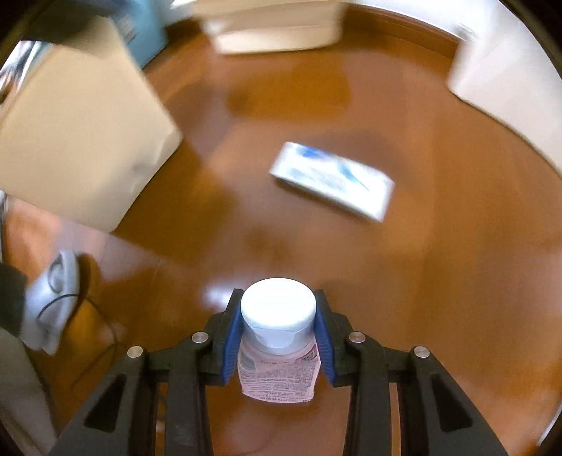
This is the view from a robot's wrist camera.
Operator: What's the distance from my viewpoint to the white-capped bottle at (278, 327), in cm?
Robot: The camera is 9.4 centimeters from the white-capped bottle at (278, 327).
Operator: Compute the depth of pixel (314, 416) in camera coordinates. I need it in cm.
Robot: 15.3 centimeters.
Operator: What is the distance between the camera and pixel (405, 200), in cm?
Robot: I'd say 21.0 centimeters.
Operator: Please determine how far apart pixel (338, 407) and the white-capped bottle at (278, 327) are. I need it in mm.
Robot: ~154 millimeters
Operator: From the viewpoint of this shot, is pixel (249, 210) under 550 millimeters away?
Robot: yes
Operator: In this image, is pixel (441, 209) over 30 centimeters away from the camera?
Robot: no
